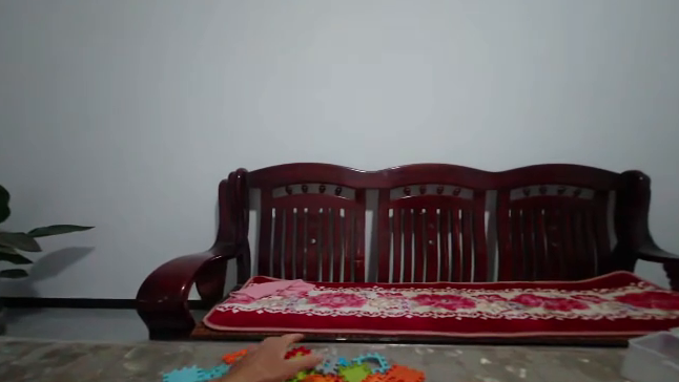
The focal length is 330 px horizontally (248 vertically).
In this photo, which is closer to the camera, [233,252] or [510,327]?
[510,327]

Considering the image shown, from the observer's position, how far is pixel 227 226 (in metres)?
1.369

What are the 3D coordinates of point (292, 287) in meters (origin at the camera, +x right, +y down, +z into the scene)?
(-0.185, 0.495, 1.215)

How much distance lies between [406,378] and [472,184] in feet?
3.818

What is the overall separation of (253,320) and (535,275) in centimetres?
118.9

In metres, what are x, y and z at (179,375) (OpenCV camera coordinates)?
(-0.249, 0.376, 0.453)

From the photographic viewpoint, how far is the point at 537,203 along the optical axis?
1414 millimetres

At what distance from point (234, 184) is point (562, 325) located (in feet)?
4.199

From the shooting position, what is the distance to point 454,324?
833 millimetres

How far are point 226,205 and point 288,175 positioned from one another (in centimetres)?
31.0

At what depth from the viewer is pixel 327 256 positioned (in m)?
1.328

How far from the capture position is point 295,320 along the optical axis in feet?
2.837

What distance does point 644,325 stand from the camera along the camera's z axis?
2.833 ft

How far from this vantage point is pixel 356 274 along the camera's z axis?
4.315ft

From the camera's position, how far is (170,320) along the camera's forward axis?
803 millimetres

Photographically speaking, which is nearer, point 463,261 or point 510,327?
point 510,327

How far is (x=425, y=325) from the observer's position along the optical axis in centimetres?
82.8

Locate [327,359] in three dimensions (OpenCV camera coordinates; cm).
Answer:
(-2.0, 36.3, 48.3)

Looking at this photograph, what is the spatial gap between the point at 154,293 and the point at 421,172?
1122 mm

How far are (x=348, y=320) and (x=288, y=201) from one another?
2.406 ft
